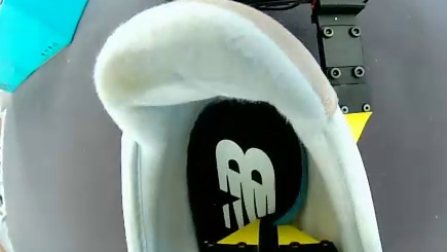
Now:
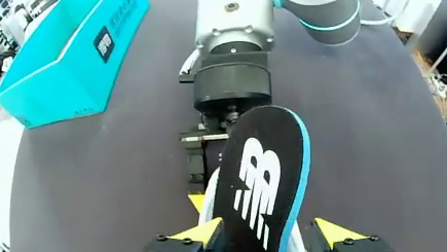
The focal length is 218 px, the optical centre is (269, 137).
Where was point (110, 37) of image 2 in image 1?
out of view
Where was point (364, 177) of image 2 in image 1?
[442, 103]
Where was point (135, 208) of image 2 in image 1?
[95, 159]
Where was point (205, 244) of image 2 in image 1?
on the gripper
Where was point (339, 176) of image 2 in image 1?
[409, 97]
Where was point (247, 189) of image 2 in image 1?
moved
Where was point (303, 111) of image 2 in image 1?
out of view
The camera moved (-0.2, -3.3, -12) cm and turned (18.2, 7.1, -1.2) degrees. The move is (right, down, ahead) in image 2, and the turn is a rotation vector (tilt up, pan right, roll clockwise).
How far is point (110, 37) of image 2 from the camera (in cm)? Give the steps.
Same point in image 1: out of view, so can't triangulate
Depth by eye ~ 29.7 cm
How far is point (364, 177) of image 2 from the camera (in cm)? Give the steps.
Same point in image 1: (442, 103)
Lens distortion: too large to triangulate
Depth by eye ~ 28.0 cm
